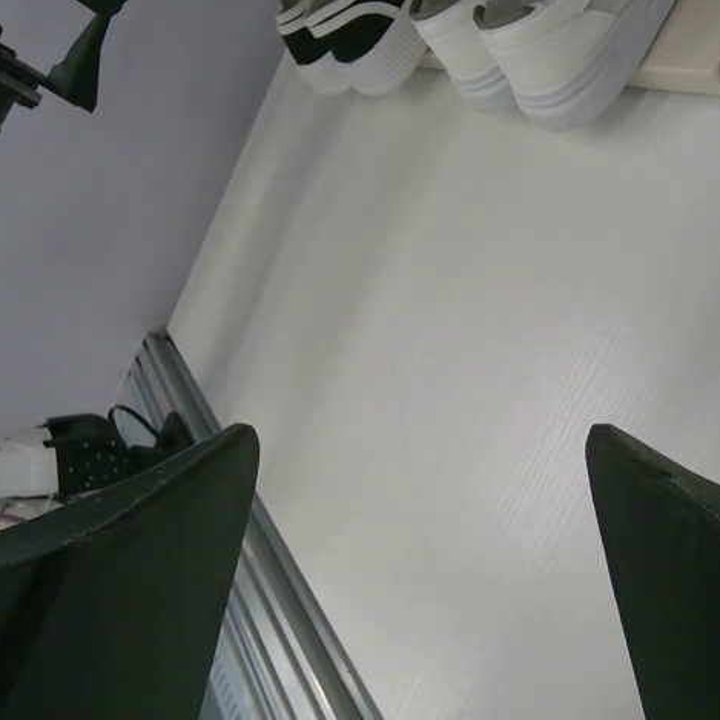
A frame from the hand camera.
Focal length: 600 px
Is the claw hovering to the right of the chunky white sneaker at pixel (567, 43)? Return JSON. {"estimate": false}
Is your hand currently to the left of the sole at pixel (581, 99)? Return JSON. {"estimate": true}
